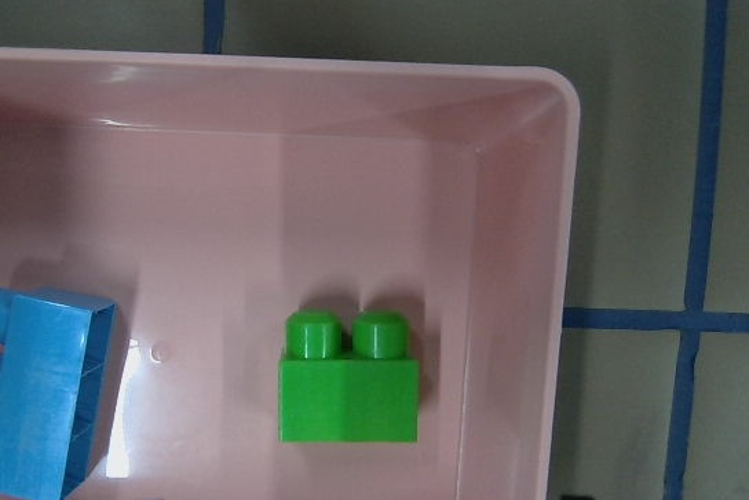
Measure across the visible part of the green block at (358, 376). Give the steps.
Real span ≈ 6.2 cm
Edges: (280, 376), (417, 376)
Span in pixels = 417 − 280 = 137 px
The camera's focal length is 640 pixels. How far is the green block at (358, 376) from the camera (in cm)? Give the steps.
Depth = focal length × real span / span in pixels = 640 × 6.2 / 137 = 29.0 cm
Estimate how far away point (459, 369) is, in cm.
31.9
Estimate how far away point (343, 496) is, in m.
0.329
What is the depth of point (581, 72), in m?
0.306
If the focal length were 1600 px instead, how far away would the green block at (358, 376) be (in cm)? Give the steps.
Depth = focal length × real span / span in pixels = 1600 × 6.2 / 137 = 72.4 cm
